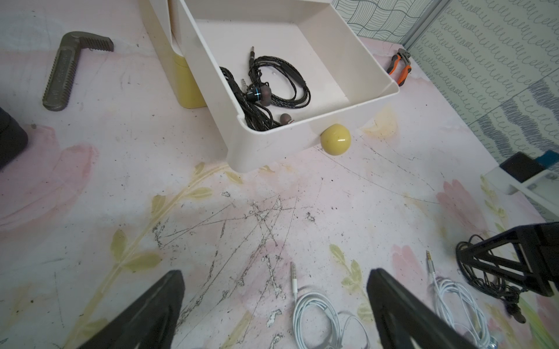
Relative to my fingers, the white coil at (315, 317) is on my right.
For pointing at the white coil at (315, 317), the required shift in the wrist image is down.
Along where the gripper points, the separation between its tips and the white coil at (315, 317) is 5.5 cm.
